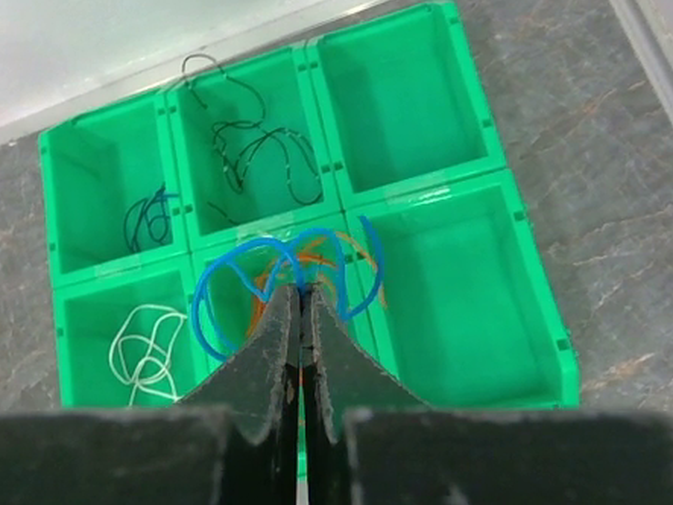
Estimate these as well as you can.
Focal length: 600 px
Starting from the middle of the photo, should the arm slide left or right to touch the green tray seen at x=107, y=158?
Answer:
left
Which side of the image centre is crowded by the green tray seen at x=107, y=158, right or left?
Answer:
left
